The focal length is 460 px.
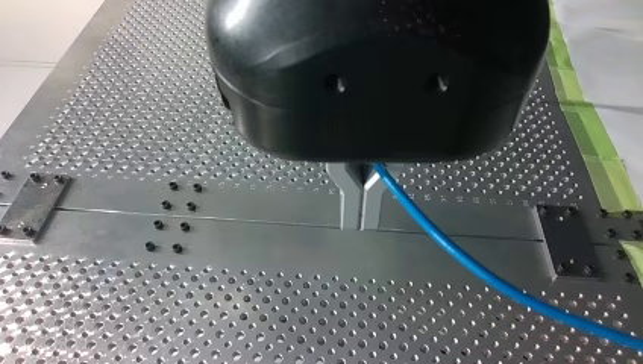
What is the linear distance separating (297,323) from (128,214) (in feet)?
0.809

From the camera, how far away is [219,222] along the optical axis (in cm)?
54.2

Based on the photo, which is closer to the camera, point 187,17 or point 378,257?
point 378,257

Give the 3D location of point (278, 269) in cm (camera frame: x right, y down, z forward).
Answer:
(-5.3, 8.0, 50.3)

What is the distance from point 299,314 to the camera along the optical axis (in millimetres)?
469

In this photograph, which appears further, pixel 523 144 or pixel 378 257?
pixel 523 144

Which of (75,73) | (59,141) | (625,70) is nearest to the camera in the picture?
(59,141)

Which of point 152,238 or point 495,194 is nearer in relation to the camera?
point 152,238

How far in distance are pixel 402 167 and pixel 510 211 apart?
0.142 metres

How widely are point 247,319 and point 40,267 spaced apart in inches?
9.29

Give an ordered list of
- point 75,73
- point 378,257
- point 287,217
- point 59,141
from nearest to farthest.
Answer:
point 378,257
point 287,217
point 59,141
point 75,73

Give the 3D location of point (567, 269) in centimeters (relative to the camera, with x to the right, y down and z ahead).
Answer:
(26.4, 8.0, 50.6)

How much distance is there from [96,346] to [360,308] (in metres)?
0.259

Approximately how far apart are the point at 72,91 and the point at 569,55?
802 millimetres

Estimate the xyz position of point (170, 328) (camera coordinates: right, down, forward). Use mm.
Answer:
(-154, 130, 456)

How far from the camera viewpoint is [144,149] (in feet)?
2.029

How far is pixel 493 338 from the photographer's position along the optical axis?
45.7 centimetres

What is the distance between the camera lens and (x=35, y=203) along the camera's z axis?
548 mm

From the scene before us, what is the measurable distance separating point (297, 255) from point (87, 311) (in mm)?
220

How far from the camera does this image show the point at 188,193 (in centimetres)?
56.9

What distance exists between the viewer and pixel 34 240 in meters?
0.518

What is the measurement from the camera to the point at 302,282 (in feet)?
1.615

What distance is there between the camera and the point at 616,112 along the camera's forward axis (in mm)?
691
